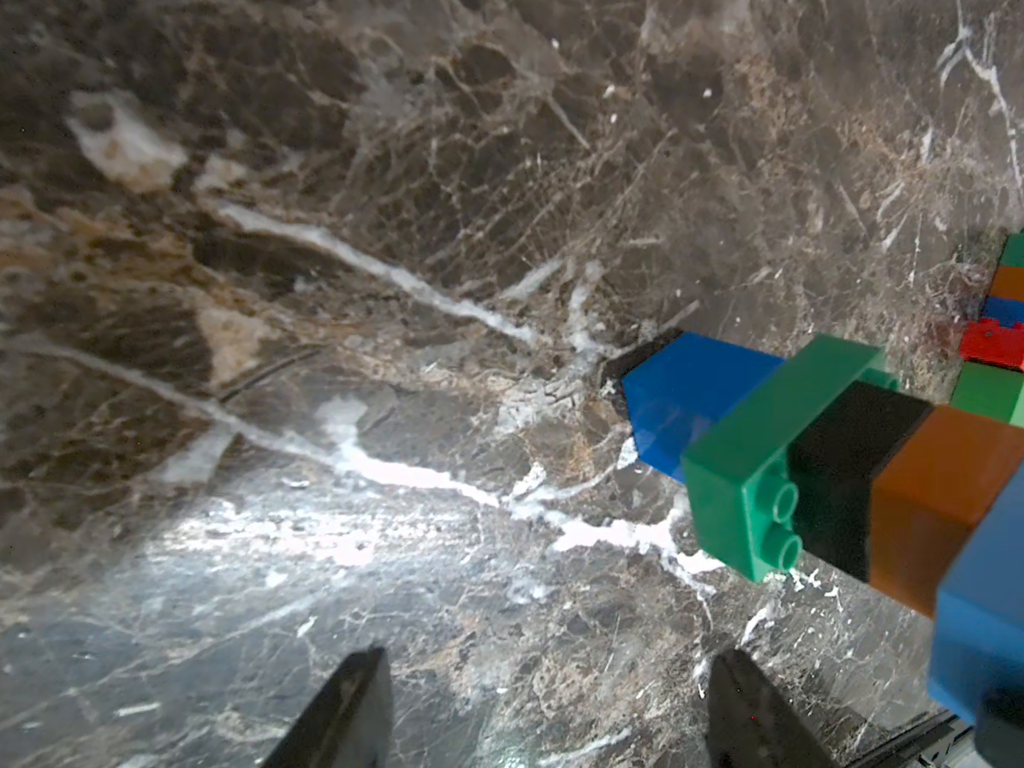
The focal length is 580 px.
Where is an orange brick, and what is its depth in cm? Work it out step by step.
Location: (948, 472)
Edge pixels: (879, 589), (980, 416)
Size in pixels = √((980 - 879)² + (589 - 416)²) = 200 px
Real size ≈ 4.2 cm
Distance from the camera = focal length · real size / size in pixels = 580 · 4.2 / 200 = 12.2 cm
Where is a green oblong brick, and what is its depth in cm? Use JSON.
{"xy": [742, 493], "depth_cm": 13.3}
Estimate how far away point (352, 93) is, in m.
0.12
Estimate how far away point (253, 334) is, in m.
0.12
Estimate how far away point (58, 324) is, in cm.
10.0
